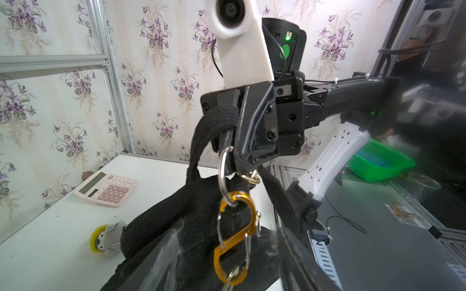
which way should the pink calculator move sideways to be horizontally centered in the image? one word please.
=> Right.
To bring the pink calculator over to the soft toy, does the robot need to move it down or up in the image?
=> Down.
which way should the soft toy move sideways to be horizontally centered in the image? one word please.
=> Right.
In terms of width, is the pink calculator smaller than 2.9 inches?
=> No.
